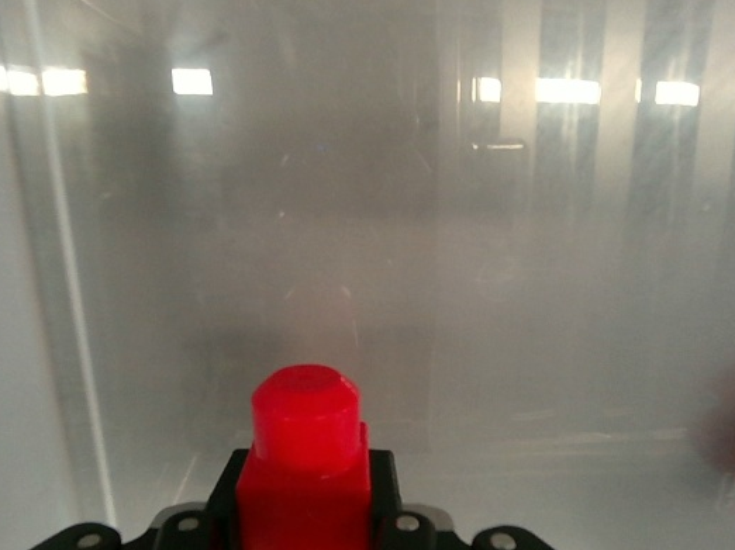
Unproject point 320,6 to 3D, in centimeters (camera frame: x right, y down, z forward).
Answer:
(-1.3, -7.4, 15.3)

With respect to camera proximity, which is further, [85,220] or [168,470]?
[168,470]

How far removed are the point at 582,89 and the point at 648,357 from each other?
92 millimetres

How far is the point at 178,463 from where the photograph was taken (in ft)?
0.62

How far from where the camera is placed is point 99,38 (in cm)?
15.2

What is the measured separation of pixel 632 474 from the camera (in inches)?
7.89

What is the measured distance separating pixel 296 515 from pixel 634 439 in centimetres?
13.3

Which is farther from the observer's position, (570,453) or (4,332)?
(570,453)

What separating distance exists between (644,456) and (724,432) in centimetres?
2.9

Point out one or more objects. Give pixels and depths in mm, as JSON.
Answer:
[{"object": "red block", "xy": [304, 495], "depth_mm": 124}]

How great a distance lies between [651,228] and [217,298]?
13.9 centimetres

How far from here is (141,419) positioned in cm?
18.3

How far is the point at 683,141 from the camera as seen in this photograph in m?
0.17

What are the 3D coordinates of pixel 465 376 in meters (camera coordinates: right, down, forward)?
(0.033, 0.035, 0.186)

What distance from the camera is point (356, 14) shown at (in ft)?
0.51

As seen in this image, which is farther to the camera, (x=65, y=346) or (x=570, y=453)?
(x=570, y=453)

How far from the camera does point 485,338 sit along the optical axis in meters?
0.18

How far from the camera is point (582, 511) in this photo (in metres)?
0.20
